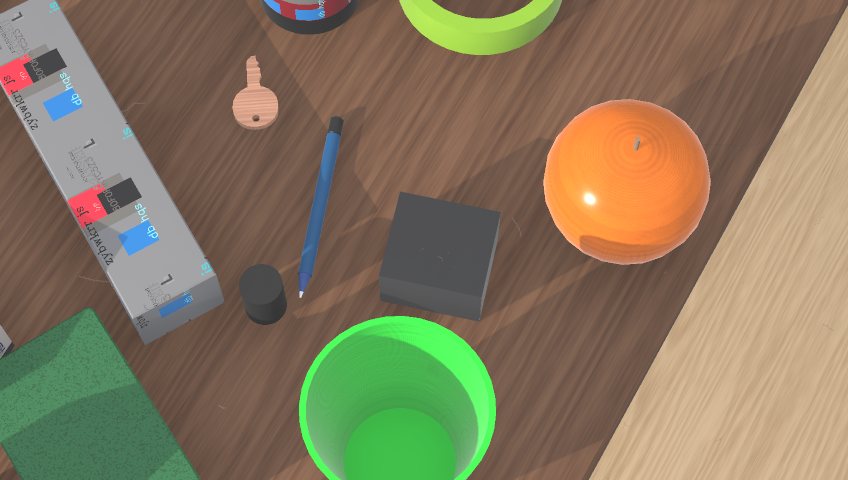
What's the distance between the block at pixel (439, 256) and pixel (819, 454)? about 104.3 centimetres
For this image, is the cap at pixel (263, 294) less than 200 centimetres away from the camera? yes
How far does the pen at pixel (320, 202) lie from the point of view of this shot? about 85.2 centimetres
Does the block at pixel (439, 256) lie beyond 50 centimetres of the camera? yes
Of pixel (435, 159) and pixel (819, 454), which has the smaller depth? pixel (435, 159)
Would you say pixel (410, 200) sits under 100 centimetres away from the camera? yes
